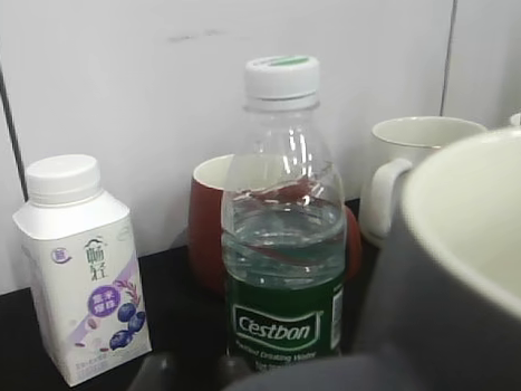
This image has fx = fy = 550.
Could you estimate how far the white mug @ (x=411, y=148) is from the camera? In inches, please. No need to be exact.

Roughly 15 in.

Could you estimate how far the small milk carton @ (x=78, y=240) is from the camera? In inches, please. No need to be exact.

Roughly 11 in.

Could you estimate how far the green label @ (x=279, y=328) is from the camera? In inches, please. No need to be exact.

Roughly 10 in.

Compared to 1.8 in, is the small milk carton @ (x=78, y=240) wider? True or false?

true

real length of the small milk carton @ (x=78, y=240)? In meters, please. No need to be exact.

Probably 0.12 m.

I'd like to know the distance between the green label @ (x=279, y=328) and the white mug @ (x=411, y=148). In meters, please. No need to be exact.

About 0.21 m apart.

